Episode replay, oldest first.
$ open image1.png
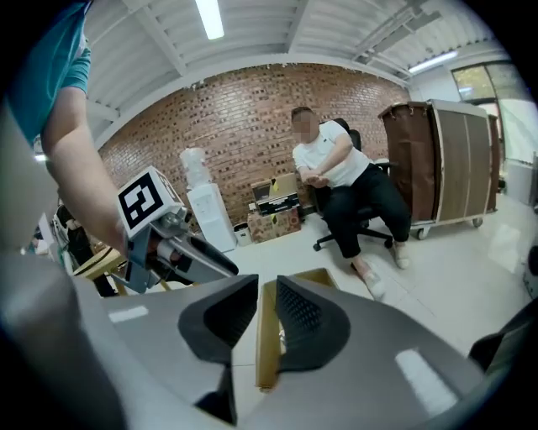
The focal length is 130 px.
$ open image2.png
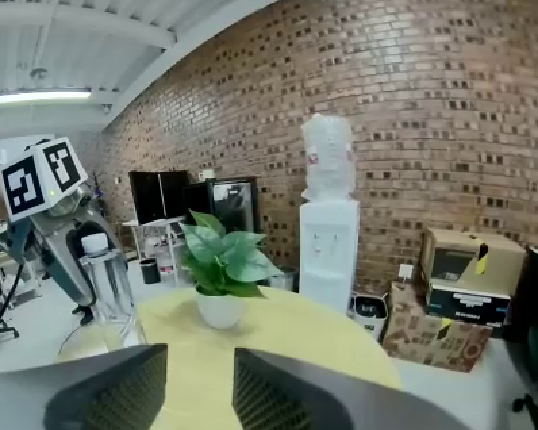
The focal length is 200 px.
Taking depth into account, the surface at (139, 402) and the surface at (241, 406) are 0.054 m apart.
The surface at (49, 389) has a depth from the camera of 0.024 m.
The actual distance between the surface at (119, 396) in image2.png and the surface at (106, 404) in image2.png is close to 0.010 m.
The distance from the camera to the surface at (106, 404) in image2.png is 0.039 m.
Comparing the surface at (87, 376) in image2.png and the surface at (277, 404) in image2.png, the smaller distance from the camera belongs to the surface at (87, 376) in image2.png.
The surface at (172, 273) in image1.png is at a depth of 0.145 m.
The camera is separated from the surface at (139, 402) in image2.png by 0.059 m.
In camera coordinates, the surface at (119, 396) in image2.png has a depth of 0.047 m.
